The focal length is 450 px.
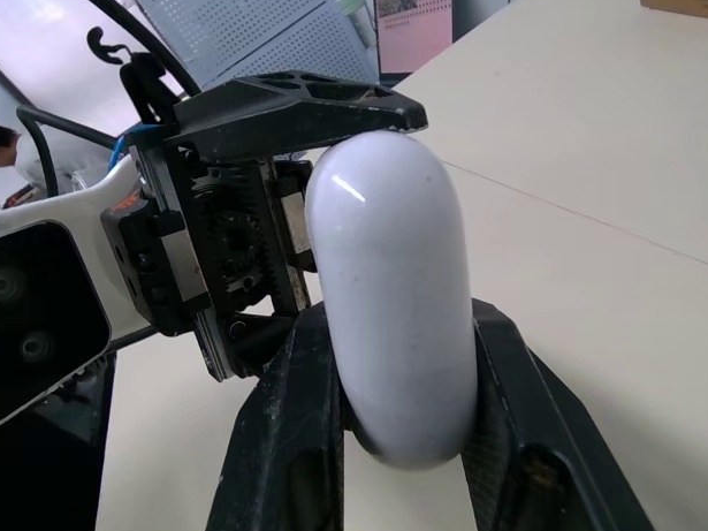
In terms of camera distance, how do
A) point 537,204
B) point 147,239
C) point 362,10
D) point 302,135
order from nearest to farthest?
point 302,135
point 147,239
point 537,204
point 362,10

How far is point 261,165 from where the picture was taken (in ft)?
0.411

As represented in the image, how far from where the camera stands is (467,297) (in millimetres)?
66

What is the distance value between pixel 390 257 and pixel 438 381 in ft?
0.063

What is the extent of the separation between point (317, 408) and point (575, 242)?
265 millimetres

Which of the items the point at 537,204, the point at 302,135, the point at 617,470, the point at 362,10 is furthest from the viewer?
the point at 362,10

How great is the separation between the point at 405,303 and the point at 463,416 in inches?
0.83

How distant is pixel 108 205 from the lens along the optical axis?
13.2 cm

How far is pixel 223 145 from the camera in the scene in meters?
0.100

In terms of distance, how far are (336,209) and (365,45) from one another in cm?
141.7

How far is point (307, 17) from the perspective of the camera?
125.2 cm

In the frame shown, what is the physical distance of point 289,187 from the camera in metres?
0.131

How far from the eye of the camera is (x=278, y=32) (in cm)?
124.8

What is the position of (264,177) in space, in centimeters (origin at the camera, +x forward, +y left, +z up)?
(12.7, 2.5, 2.5)

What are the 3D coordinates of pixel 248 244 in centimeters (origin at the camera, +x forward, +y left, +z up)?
(13.4, 3.1, 0.6)

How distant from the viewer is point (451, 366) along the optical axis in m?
0.064

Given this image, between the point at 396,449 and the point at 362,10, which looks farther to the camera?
the point at 362,10

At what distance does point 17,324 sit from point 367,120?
4.24 inches

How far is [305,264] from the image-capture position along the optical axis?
0.447 ft

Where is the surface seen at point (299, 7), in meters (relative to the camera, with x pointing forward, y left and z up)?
(1.236, 0.150, 0.714)

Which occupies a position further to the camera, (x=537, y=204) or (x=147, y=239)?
(x=537, y=204)

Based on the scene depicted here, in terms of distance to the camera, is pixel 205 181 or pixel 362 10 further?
pixel 362 10

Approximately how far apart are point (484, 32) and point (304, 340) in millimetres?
717
